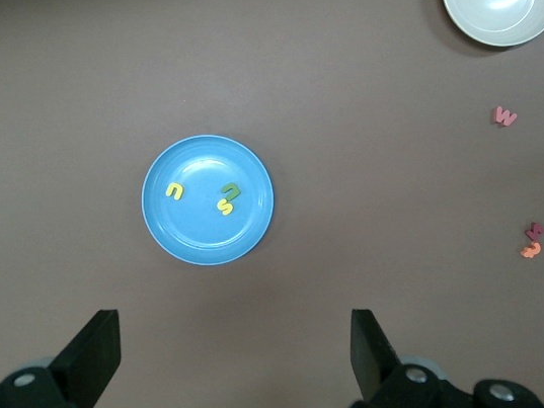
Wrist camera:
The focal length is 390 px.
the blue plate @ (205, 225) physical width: 19.6 cm
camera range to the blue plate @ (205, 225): 60.7 cm
